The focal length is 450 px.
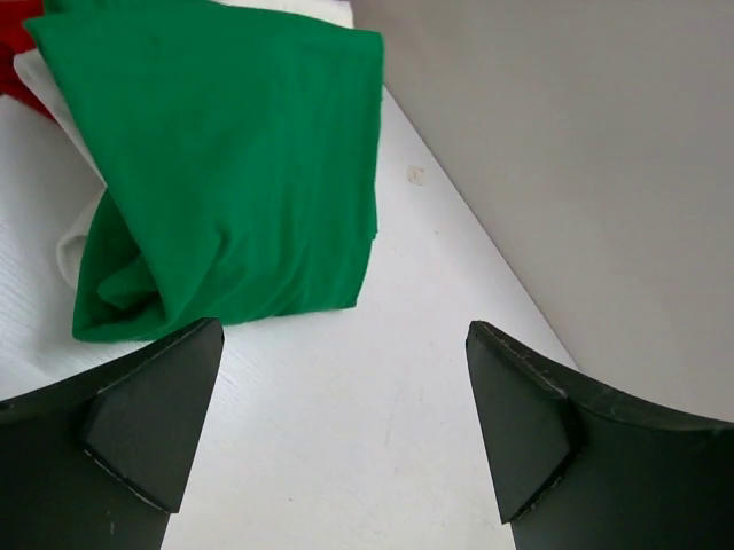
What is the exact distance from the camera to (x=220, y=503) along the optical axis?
0.956 ft

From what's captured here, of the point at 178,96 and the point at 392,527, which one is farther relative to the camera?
the point at 392,527

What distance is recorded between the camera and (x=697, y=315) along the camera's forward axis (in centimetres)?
57.2

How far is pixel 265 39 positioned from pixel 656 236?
0.483m

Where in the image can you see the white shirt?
(69,243)

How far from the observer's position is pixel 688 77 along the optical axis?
0.395 metres

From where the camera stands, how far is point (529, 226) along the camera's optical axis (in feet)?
1.870

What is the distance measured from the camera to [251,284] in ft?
0.915

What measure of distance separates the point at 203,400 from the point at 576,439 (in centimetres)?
10.3

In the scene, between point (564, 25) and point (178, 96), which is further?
point (564, 25)

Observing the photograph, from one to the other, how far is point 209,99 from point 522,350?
0.659 feet

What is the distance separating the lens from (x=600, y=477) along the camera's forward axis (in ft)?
0.219

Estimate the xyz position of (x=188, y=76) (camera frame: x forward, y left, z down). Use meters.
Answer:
(0.225, 0.085, -0.102)

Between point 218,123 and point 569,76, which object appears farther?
point 569,76

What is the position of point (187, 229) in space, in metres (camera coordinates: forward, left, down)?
(0.223, 0.085, -0.025)

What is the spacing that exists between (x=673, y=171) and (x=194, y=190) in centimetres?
46.9

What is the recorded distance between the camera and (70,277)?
25.0cm

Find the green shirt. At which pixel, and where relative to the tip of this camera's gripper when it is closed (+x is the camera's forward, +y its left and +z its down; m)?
(229, 149), offset (0.087, 0.062, -0.085)

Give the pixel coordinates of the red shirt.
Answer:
(9,63)

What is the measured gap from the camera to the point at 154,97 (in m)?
0.215
